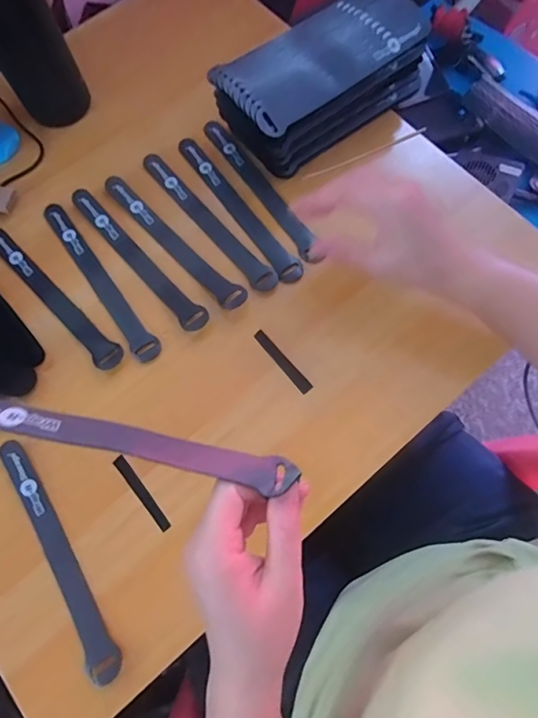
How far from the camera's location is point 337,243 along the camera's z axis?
353 millimetres

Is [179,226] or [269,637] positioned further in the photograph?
[179,226]

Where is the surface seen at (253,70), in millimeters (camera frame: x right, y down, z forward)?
(-14, -266, 412)

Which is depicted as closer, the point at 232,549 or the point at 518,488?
the point at 232,549

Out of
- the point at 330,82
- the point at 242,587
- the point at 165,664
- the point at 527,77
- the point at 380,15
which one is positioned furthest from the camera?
the point at 527,77

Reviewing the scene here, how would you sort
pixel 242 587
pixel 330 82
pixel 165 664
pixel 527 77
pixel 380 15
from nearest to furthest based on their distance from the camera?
pixel 242 587 → pixel 165 664 → pixel 330 82 → pixel 380 15 → pixel 527 77

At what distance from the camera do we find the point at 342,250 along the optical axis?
1.162ft

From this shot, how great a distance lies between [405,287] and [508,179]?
0.307 meters

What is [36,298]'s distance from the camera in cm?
43.6

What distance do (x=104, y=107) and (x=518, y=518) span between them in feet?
2.062

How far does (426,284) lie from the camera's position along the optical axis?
1.121 feet

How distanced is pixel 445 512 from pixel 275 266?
0.285 meters

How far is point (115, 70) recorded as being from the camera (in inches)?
22.78

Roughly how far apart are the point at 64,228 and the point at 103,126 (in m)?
0.141

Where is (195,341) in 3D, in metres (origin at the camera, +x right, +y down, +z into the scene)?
(-0.069, -0.016, 0.415)

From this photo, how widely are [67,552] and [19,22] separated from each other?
48.1 centimetres

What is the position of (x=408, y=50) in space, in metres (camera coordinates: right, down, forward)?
(0.141, -0.312, 0.452)

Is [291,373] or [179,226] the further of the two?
[179,226]

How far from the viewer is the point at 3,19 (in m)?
0.413

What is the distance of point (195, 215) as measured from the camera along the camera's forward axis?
45.9 cm

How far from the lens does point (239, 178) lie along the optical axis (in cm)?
47.1

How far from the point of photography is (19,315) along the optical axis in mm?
429

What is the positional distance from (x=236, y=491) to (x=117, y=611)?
186 millimetres
